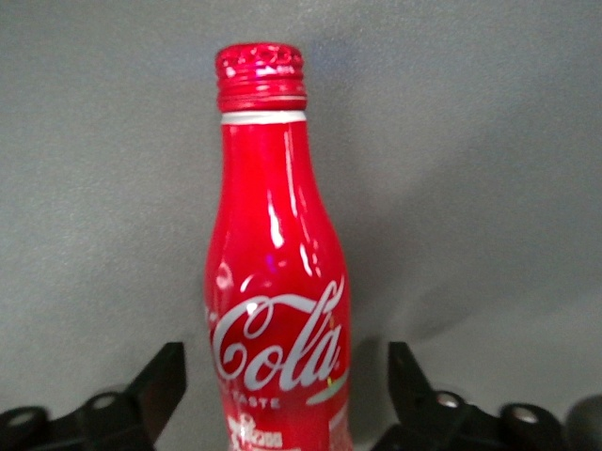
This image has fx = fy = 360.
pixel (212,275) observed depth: 11.3 cm.
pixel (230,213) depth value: 10.9 cm.
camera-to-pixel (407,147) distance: 14.4 cm.
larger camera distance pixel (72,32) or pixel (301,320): Pixel (72,32).
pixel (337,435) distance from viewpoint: 13.0 cm.
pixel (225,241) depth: 11.0 cm.
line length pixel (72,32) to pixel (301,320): 13.2 cm.
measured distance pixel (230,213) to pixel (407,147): 7.7 cm.
